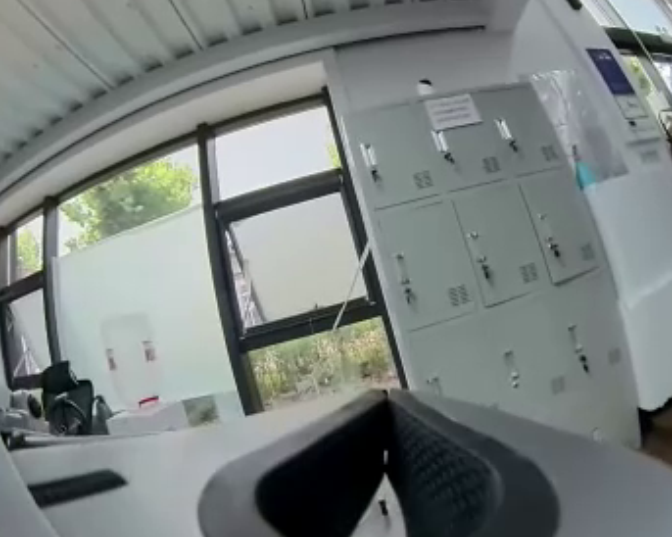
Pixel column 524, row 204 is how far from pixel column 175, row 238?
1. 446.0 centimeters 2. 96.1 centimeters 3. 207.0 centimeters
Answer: 3
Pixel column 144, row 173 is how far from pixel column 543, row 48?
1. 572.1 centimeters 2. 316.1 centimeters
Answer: 2
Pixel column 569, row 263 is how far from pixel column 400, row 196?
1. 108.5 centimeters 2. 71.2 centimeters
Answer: 2
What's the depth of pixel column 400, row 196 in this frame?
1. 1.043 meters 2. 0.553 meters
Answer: 1
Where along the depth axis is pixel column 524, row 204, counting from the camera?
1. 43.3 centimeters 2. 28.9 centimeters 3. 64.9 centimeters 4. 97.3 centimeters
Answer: 4
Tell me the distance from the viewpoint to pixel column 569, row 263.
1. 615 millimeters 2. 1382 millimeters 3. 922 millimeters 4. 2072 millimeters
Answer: 3
